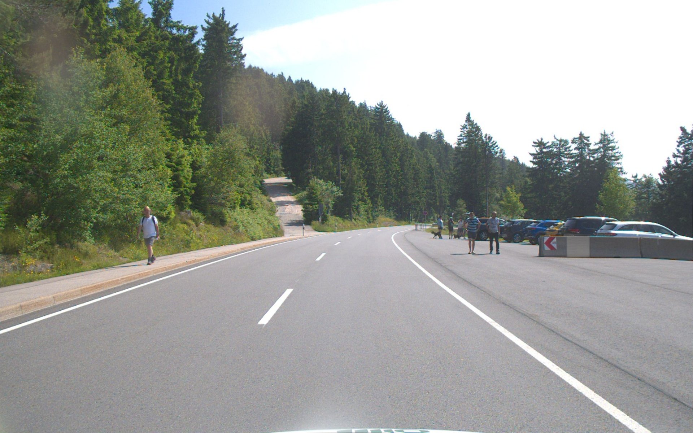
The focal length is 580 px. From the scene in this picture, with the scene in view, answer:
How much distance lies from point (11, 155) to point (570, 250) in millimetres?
19955

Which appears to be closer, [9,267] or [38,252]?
[9,267]

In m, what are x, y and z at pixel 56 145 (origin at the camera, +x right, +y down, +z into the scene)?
(-9.00, -1.96, 17.70)

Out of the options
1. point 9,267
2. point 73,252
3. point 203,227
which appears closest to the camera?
point 9,267

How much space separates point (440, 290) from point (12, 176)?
13.5m

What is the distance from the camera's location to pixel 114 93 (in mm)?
19683

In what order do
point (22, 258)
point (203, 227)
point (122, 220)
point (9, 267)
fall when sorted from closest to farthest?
point (9, 267)
point (22, 258)
point (122, 220)
point (203, 227)

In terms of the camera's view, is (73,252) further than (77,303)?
Yes

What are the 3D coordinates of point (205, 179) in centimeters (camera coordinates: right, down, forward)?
(-961, -206, 3819)

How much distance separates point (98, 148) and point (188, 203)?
14573 mm

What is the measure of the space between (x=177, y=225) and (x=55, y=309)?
1962cm

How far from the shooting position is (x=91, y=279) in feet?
43.7

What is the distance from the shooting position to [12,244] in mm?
15905

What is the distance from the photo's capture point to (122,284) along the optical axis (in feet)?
42.5

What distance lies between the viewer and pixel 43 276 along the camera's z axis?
46.7ft

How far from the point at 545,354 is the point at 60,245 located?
16.2 meters

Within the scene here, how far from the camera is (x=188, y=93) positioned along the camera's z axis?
37.0 metres

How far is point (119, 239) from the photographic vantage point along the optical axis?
2227 cm

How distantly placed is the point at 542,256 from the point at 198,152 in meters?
28.8

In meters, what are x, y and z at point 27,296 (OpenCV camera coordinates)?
(-5.74, 1.40, 10.33)

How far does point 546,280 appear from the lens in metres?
14.4

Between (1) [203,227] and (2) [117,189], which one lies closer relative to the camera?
(2) [117,189]

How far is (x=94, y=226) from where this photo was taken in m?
19.8
